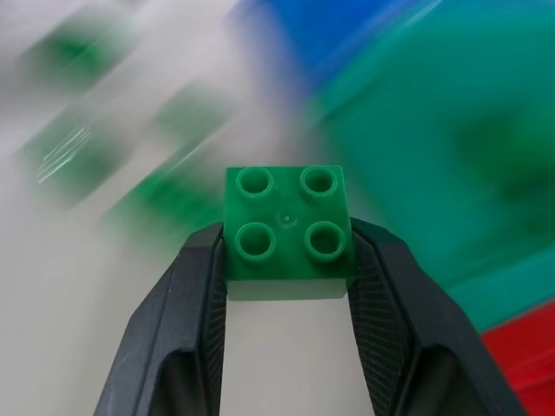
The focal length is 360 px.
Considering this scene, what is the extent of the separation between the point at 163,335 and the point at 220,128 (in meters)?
0.183

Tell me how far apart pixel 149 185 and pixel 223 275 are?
130 millimetres

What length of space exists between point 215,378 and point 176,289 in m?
0.018

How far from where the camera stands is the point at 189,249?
0.260 feet

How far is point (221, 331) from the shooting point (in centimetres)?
7.6

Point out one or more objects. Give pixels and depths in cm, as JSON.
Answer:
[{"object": "small square green block", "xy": [289, 229], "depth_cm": 8.7}]

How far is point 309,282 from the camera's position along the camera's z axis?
0.084 m

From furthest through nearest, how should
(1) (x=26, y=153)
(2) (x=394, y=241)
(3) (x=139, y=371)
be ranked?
1. (1) (x=26, y=153)
2. (2) (x=394, y=241)
3. (3) (x=139, y=371)

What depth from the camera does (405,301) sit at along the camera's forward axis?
6.3 centimetres

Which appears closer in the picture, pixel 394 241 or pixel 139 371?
pixel 139 371

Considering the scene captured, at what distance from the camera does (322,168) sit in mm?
94

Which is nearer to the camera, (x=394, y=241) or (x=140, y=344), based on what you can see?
(x=140, y=344)

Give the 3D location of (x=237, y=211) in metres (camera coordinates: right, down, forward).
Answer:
(-0.010, 0.001, 0.090)

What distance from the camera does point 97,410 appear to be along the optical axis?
0.053 meters

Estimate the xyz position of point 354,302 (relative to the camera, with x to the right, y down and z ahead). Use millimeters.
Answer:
(18, 23, 88)

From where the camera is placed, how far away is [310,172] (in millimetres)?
94

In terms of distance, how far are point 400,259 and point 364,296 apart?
12 mm

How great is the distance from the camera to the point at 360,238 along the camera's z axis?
8.3 centimetres
